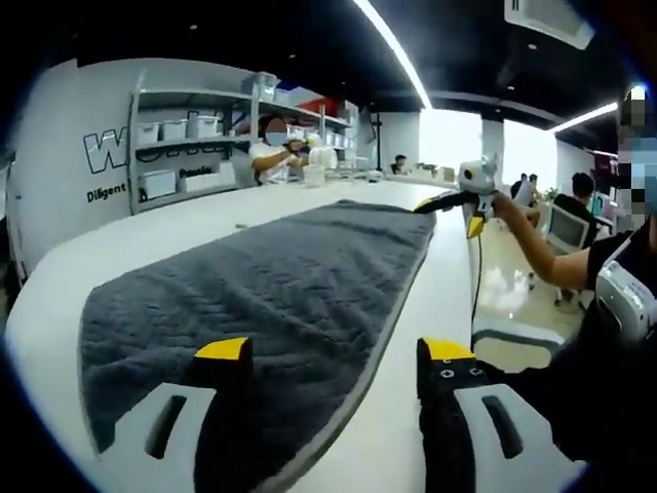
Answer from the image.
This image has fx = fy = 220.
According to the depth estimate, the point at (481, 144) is 417.7 centimetres from the camera.
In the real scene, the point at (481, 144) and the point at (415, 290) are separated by 605.1 centimetres, point to point.
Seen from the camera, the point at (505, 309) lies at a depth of 137.6 centimetres.
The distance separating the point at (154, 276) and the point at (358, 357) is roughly 27.1 centimetres.
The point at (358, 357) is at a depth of 13.7 centimetres.
